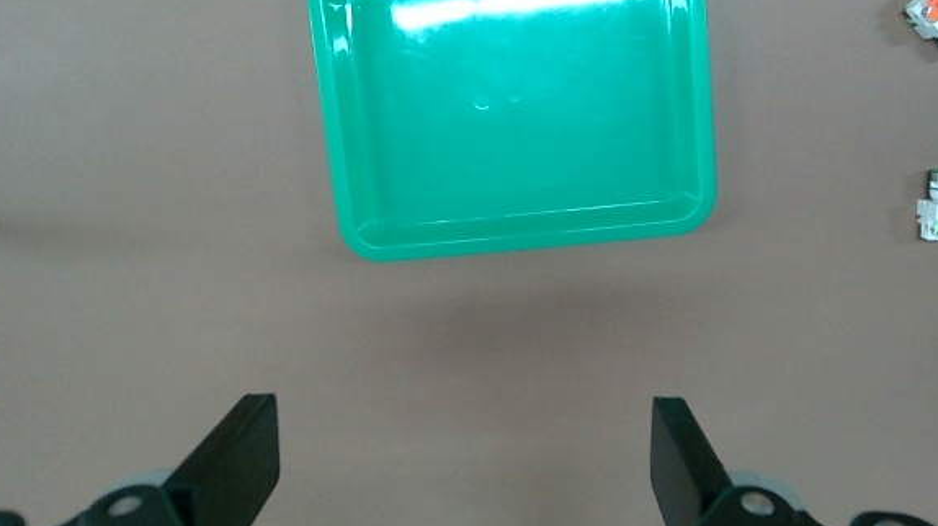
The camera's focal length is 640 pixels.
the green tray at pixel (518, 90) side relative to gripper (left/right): right
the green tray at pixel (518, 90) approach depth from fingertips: 41.5 cm
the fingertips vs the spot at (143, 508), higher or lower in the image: higher
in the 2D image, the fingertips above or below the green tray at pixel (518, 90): below
